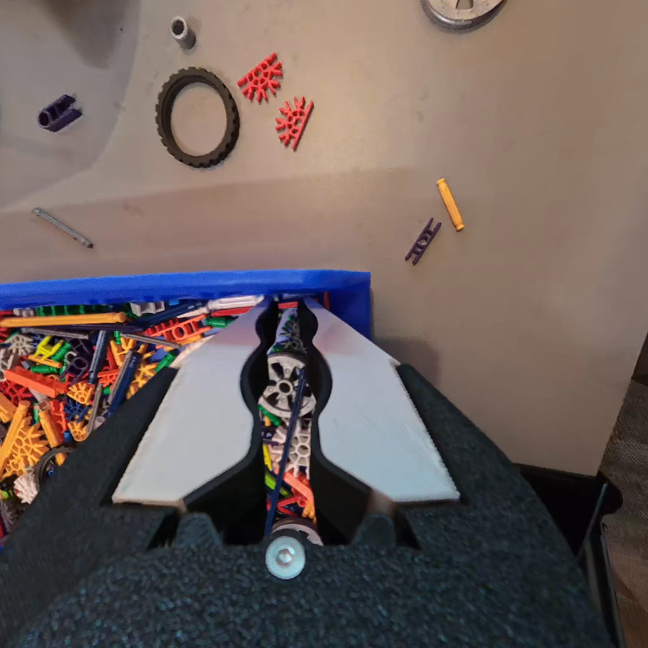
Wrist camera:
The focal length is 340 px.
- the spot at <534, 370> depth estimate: 19.1 cm
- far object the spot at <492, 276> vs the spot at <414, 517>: the spot at <492, 276>
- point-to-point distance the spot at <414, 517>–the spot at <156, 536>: 4.4 cm
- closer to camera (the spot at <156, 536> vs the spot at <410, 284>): the spot at <156, 536>
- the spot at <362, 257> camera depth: 18.8 cm
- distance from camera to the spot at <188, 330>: 19.5 cm
